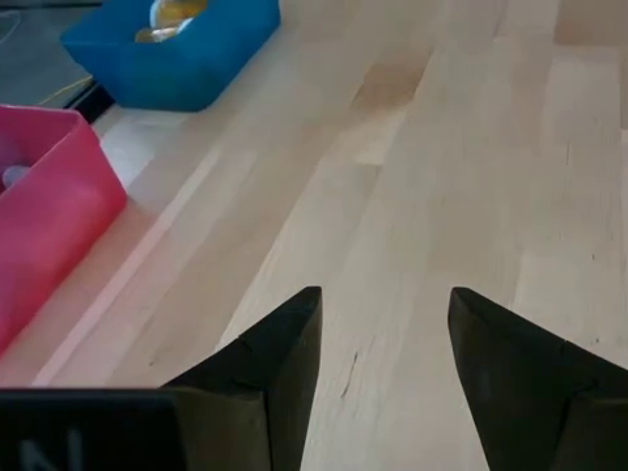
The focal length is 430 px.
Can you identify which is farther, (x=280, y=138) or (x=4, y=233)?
(x=280, y=138)

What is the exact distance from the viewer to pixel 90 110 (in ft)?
1.373

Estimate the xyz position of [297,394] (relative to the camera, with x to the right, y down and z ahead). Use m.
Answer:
(-0.003, 0.030, 0.081)

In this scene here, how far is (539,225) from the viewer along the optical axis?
23.1 cm

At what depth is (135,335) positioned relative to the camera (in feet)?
0.813

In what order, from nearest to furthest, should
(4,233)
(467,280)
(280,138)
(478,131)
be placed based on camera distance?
(467,280)
(4,233)
(478,131)
(280,138)

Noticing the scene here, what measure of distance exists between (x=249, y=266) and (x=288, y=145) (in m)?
0.113

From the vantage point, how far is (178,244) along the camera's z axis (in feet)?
0.945

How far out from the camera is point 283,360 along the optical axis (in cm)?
7.0

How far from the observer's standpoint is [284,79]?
0.397 m

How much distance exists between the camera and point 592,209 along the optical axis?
0.753 ft

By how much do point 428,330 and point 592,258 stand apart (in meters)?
0.096

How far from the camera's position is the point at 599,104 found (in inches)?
11.16

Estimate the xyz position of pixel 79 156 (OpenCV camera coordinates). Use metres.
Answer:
(-0.149, -0.050, 0.281)

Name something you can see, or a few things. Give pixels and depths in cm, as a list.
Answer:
- blue bin (186,52): 34.4 cm
- red bin (3,249): 24.8 cm

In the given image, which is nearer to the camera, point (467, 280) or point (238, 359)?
point (238, 359)

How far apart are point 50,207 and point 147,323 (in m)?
0.095

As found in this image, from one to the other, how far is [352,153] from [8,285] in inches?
8.97
